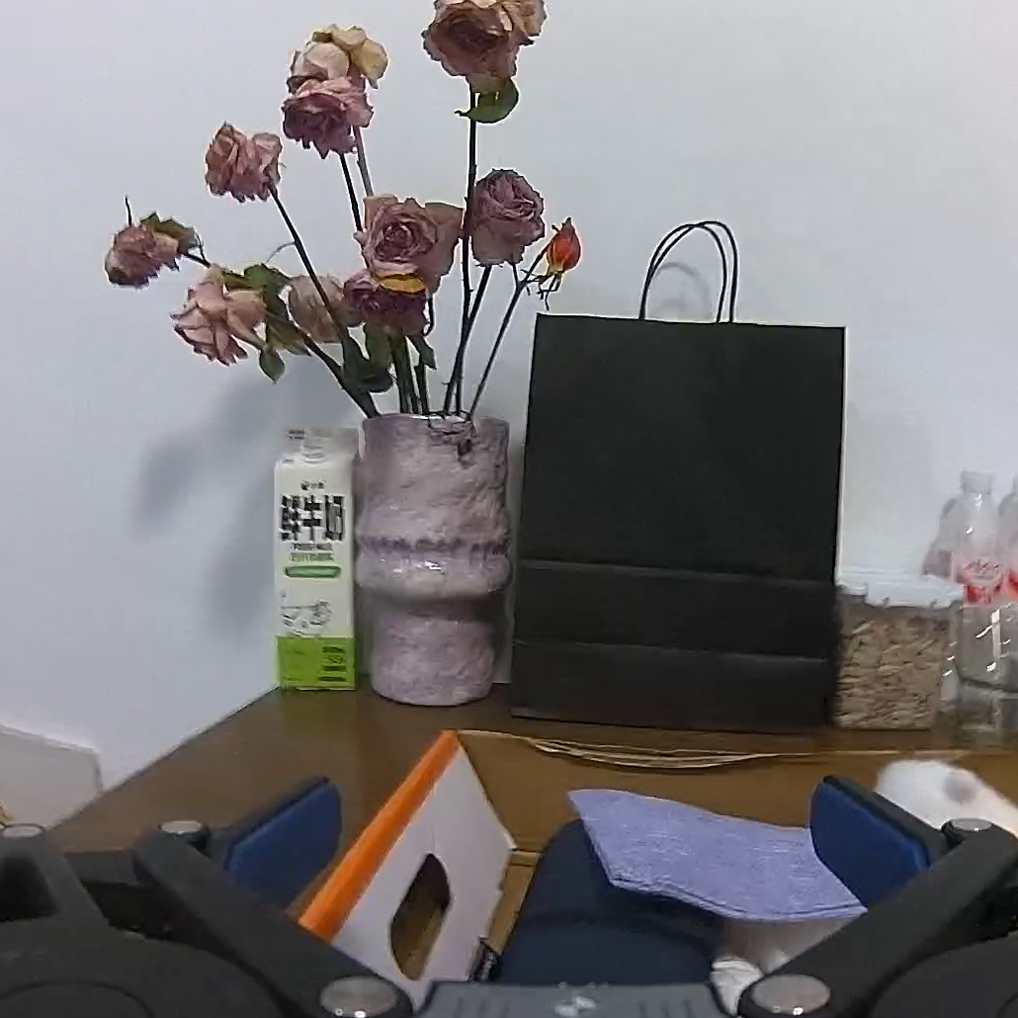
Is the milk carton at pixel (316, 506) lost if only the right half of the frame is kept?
yes
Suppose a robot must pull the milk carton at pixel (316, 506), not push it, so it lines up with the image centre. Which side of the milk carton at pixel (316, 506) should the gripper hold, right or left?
right
